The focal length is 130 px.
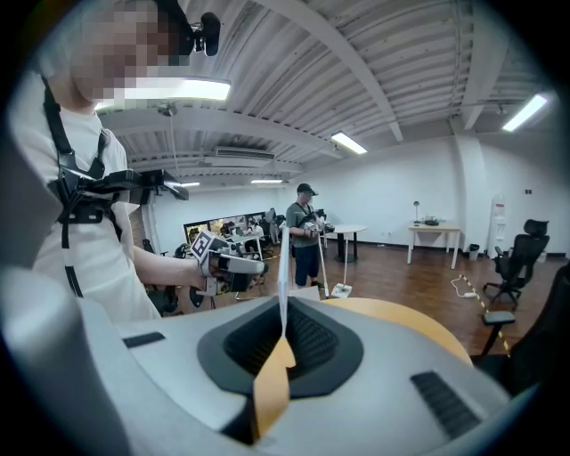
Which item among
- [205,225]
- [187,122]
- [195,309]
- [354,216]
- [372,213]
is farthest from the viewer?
[205,225]

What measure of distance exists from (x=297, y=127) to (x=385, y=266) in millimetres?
3350

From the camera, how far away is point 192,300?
4.865 feet

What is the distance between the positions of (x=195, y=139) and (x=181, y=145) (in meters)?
0.371

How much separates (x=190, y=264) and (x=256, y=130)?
2430 mm

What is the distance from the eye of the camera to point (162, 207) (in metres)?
3.841

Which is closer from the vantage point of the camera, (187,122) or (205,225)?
(187,122)

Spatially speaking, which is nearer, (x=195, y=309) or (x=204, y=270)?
(x=204, y=270)

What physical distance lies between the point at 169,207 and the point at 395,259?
6904 millimetres

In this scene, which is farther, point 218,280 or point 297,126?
point 297,126

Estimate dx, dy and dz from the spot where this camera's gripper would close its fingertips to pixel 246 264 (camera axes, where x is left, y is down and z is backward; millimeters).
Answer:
(69, 24, -158)

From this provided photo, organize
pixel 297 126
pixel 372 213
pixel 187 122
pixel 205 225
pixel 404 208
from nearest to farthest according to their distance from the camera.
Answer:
pixel 187 122
pixel 297 126
pixel 404 208
pixel 372 213
pixel 205 225

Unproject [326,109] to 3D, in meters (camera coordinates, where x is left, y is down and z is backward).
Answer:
(-0.746, -2.038, -1.833)

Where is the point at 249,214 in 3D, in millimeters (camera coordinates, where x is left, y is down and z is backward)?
(1486, -553, -5862)

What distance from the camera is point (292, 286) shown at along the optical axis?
7.677ft

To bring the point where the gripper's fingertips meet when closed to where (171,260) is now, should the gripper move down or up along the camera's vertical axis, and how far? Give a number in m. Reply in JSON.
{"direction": "down", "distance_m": 0.030}

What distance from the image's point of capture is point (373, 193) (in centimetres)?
321.2

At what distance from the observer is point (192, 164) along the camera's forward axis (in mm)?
2553

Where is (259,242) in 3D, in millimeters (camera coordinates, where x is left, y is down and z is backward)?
(723, 491, -4052)

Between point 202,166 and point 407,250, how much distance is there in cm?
545.6

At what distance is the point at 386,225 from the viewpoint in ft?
10.138

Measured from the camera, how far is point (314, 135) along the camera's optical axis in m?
2.799

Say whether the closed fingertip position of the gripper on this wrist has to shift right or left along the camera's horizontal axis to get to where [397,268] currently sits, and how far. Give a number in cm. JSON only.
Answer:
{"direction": "right", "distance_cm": 220.2}

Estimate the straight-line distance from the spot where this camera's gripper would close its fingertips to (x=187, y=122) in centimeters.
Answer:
234.9

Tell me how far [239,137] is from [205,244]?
3.057 metres

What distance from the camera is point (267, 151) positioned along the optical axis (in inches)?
122.04

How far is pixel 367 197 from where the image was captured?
132.42 inches
